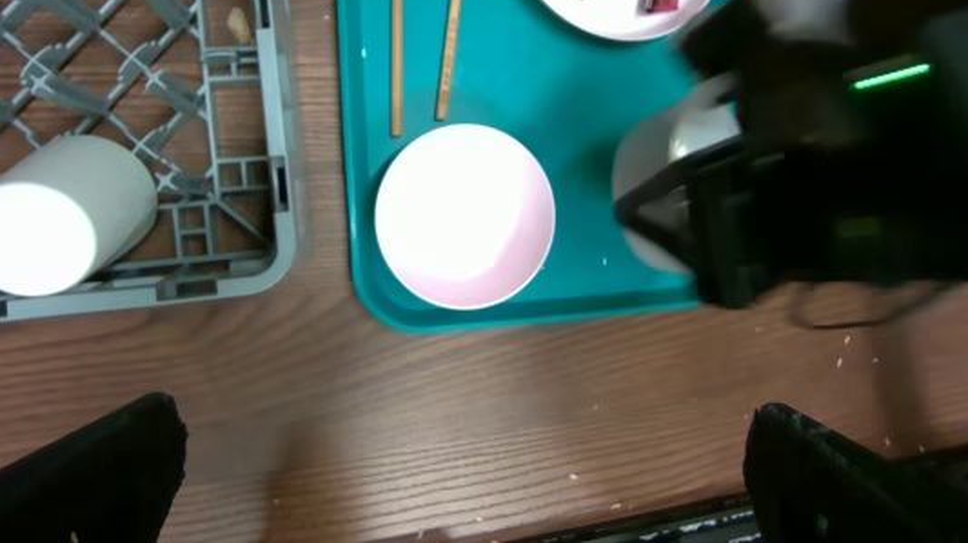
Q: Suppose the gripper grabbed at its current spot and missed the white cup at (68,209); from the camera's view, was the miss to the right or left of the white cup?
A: Right
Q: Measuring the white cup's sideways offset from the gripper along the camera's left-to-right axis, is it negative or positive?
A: Negative
